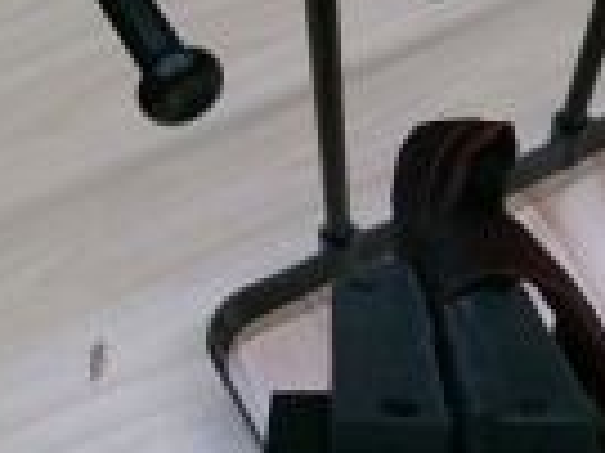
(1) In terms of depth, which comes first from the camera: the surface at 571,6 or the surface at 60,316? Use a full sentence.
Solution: Looking at the surface at 571,6 and the surface at 60,316, the camera sits closer to the surface at 60,316.
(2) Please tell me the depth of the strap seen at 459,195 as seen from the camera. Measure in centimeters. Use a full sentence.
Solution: From the lens, the strap seen at 459,195 is about 14.6 cm away.
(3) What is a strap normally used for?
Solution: A strap is normally used to hold, fasten or carry something.
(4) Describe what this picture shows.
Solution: A dark gripper is at a looped dark reddish-brown strip, beside a black frame with thin upright rods on a pale wood-grain surface, with a black rounded knob at the upper left.
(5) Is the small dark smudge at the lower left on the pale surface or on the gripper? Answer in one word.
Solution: Surface
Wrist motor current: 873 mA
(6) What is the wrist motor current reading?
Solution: The wrist motor current reads 873 mA.
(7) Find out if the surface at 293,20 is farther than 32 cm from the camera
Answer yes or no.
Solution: yes
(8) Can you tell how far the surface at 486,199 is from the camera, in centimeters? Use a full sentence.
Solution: In camera coordinates, the surface at 486,199 has a depth of 14.8 cm.
